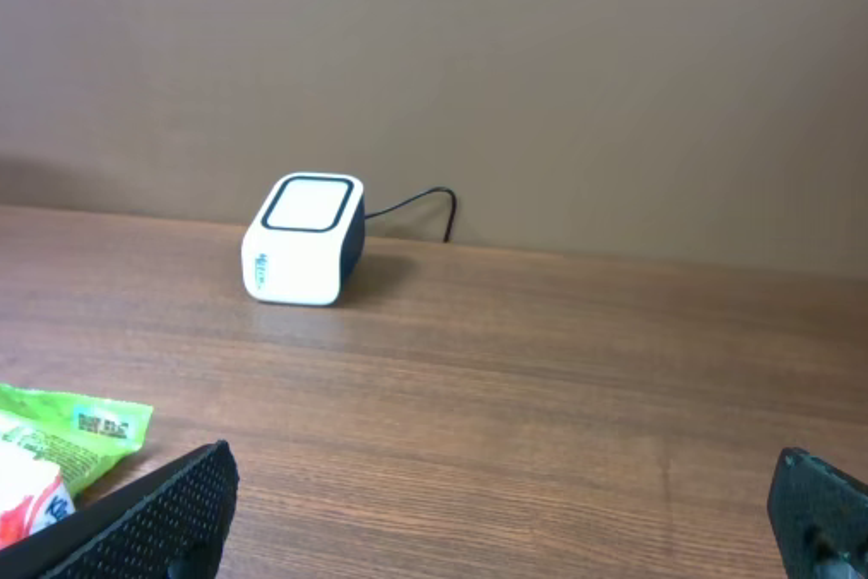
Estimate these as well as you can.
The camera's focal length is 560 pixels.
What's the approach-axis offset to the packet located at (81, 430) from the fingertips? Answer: 18.1 cm.
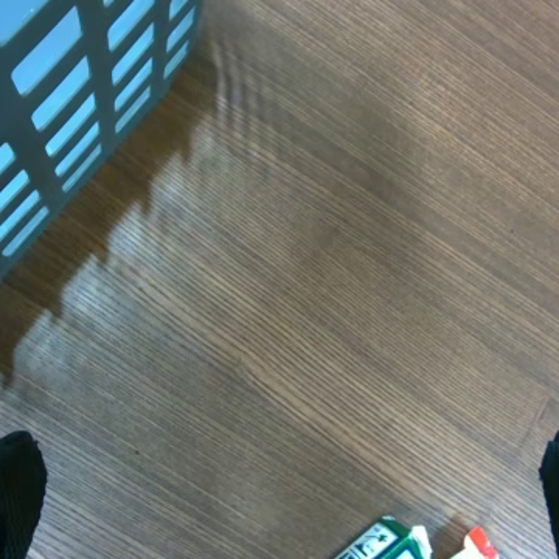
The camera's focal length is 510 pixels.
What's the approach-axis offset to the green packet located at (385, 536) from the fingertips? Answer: 9.4 cm.
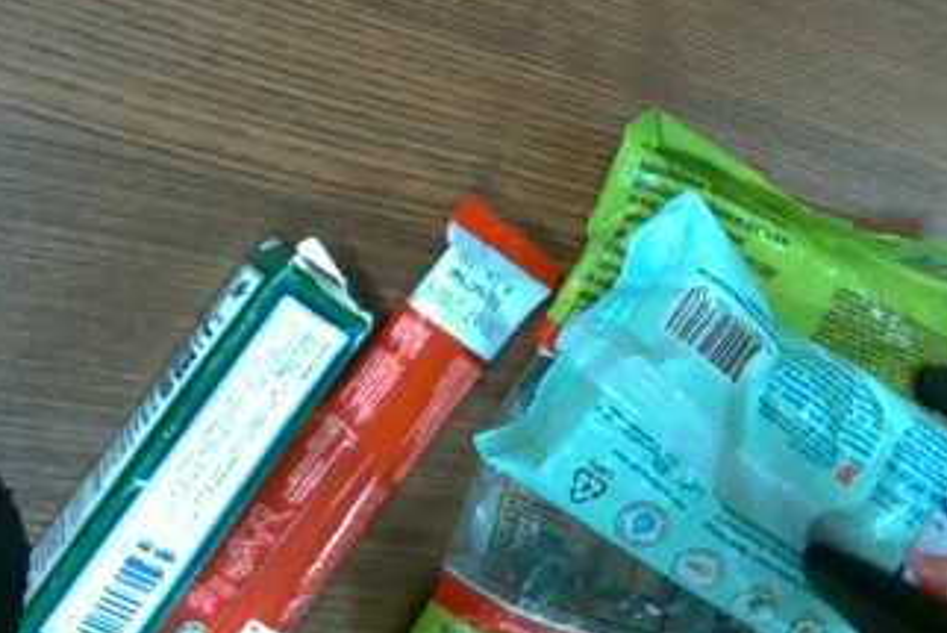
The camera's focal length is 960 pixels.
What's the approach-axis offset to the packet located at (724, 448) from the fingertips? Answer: 10.6 cm.
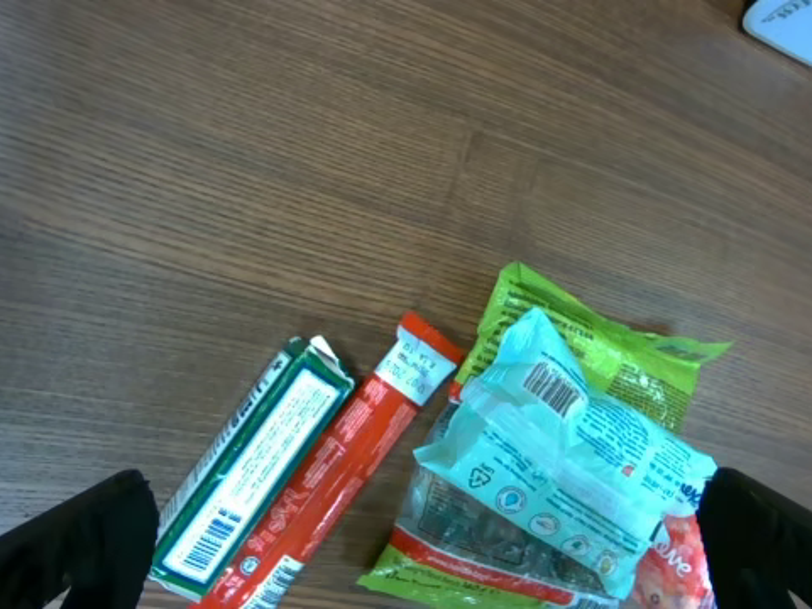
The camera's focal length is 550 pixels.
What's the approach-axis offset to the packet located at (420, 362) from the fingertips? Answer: 13.5 cm.
